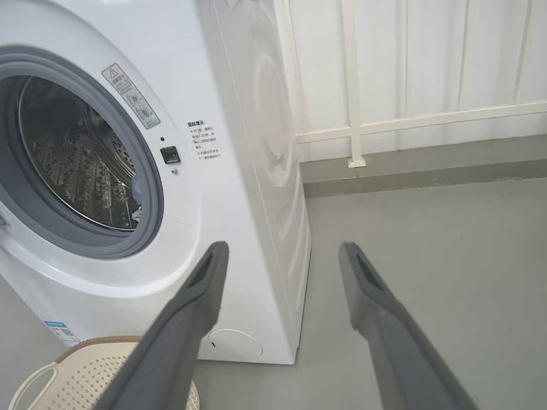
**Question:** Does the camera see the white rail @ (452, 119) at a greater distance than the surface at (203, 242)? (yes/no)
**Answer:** yes

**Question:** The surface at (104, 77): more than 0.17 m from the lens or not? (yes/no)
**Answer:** yes

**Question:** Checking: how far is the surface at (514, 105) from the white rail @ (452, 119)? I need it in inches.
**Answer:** They're about 8.3 in apart.

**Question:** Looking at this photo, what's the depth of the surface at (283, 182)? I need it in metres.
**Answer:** 0.524 m or so.

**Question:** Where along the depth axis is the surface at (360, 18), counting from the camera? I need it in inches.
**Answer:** About 35.4 in from the camera.

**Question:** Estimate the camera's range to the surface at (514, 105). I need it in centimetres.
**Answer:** 94.0 cm.

